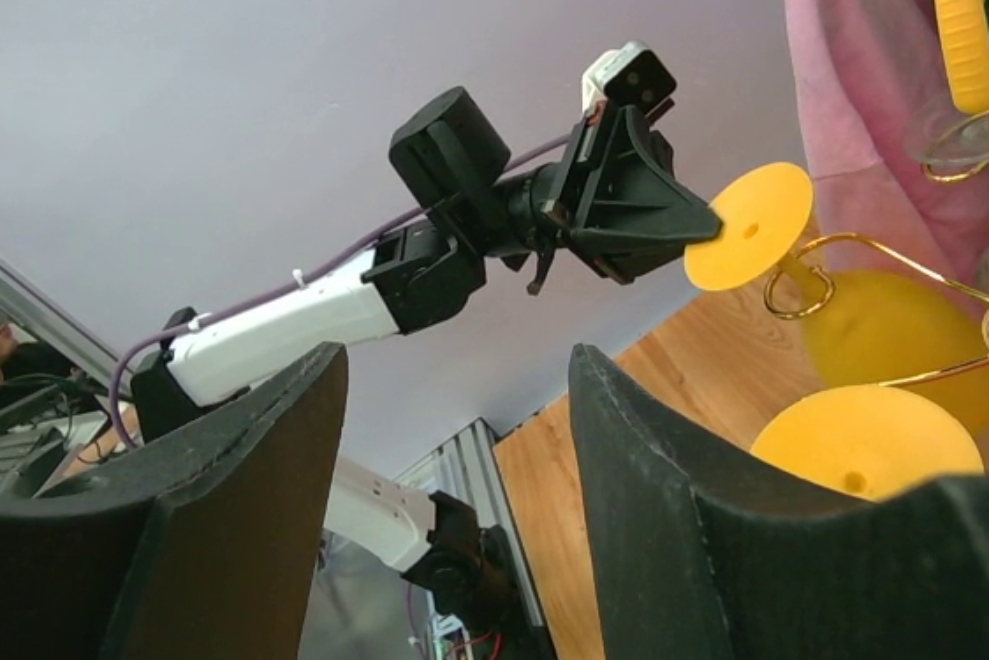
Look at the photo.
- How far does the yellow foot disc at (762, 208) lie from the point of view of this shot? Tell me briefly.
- Somewhere near 0.338 m.
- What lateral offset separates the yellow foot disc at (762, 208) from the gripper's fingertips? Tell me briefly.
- Maybe 0.144 m to the right.
